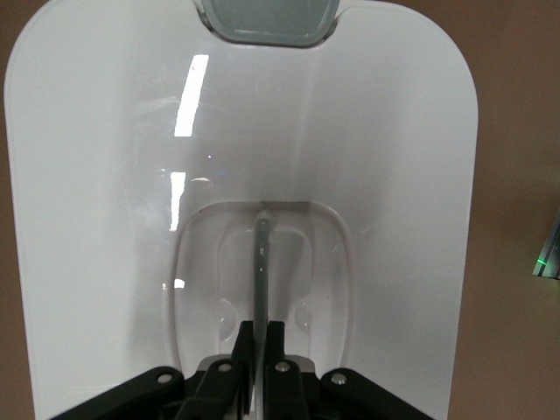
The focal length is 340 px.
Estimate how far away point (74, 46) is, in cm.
17.3
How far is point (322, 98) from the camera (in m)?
0.197
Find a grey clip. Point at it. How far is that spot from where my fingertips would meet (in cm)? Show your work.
Where the fingertips would meet: pixel (261, 342), depth ≈ 16.4 cm
Grey clip: pixel (268, 18), depth ≈ 18.3 cm
Forward = object depth - fingertip depth = 18.3 - 16.4 = 1.9 cm
Right of the fingertips ≈ 0.2 cm
Down from the fingertips ≈ -16.8 cm
Distance = √(forward² + right² + down²) = √(1.9² + 0.2² + (-16.8)²) = 16.9 cm
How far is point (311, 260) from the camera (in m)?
0.213
